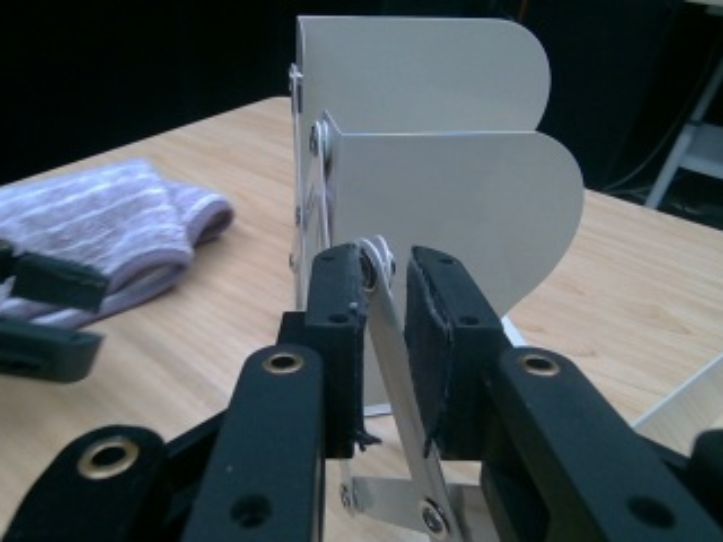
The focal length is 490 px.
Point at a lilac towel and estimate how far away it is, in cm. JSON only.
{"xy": [111, 220], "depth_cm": 30.4}
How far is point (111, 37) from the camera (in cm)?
105.5
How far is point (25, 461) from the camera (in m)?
0.220
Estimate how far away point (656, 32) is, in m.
1.288
